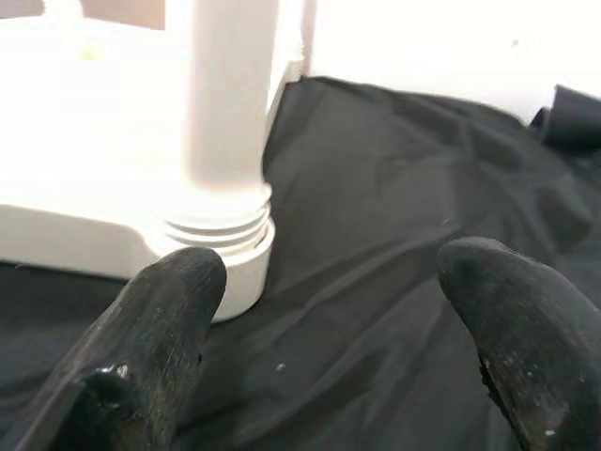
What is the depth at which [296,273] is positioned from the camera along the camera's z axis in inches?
9.13

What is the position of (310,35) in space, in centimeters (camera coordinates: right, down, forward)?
(1.5, -27.8, 57.1)

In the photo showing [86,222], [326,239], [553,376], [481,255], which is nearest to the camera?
[553,376]

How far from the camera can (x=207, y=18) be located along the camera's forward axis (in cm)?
11.5

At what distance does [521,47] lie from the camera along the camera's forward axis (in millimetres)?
528

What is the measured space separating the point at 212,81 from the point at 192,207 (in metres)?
0.051

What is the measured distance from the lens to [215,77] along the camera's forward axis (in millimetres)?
125

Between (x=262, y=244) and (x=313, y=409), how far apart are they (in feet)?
0.244

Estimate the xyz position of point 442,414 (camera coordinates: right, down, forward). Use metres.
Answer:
(0.064, 0.087, 0.169)

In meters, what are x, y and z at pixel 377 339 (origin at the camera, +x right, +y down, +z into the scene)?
(0.041, 0.064, 0.202)

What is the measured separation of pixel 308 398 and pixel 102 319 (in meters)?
0.120

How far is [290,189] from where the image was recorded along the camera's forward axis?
0.976ft

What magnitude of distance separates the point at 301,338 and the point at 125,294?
13.4 centimetres

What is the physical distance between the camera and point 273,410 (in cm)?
15.6

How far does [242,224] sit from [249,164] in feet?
0.082

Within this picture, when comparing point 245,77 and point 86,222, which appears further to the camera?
point 86,222

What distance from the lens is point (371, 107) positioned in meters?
0.485

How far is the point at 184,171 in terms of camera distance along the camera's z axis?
0.148m

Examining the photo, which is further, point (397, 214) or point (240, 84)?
point (397, 214)

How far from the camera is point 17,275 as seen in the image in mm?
184

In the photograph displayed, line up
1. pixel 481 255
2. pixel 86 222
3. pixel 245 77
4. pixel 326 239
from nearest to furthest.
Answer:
pixel 481 255
pixel 245 77
pixel 86 222
pixel 326 239

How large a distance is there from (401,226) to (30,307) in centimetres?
22.6
